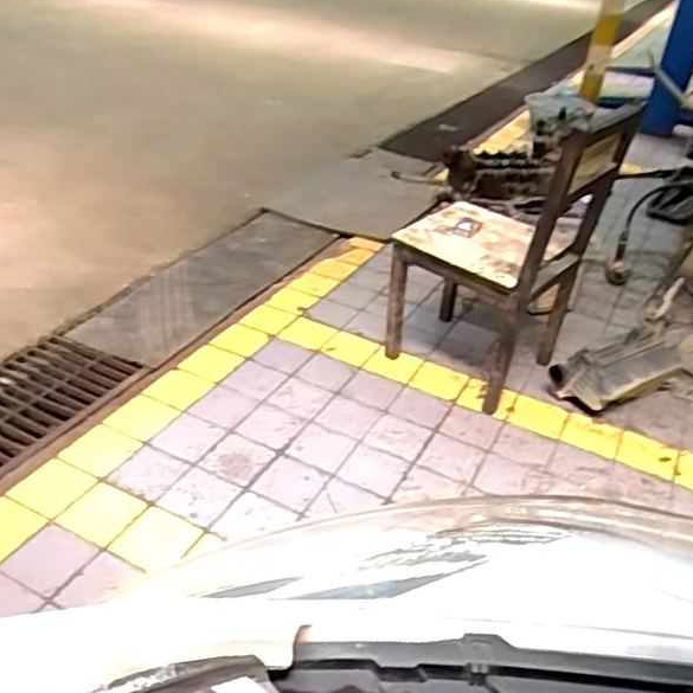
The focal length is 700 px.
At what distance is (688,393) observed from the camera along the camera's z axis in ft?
6.74

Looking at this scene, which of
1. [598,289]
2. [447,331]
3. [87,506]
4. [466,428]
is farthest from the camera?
[598,289]

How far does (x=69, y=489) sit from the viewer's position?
1.66 m

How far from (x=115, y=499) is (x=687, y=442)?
149.6 centimetres

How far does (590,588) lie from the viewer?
1.563ft

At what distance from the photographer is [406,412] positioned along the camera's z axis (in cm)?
192.8

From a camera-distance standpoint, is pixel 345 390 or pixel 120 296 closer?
pixel 345 390

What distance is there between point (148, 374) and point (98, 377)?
15.9 centimetres

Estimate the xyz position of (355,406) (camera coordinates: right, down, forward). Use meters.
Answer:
(0.026, 0.167, 1.943)

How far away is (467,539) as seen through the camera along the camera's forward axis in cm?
49.8

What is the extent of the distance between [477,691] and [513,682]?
0.066ft

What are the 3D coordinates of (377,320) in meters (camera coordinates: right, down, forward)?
(0.101, -0.085, 2.297)

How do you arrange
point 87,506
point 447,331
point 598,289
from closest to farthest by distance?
point 87,506
point 447,331
point 598,289

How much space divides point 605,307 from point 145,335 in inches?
61.28

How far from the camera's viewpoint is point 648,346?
195.3cm

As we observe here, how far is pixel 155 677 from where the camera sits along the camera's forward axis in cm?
37.0

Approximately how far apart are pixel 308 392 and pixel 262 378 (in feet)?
0.49

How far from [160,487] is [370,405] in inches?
23.33

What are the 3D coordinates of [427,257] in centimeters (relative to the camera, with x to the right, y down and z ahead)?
(20.8, -22.9, 181.8)

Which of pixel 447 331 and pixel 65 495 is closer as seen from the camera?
pixel 65 495

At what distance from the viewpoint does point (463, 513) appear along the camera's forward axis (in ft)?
1.64

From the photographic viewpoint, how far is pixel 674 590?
1.515 ft

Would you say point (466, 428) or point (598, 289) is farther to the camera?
point (598, 289)
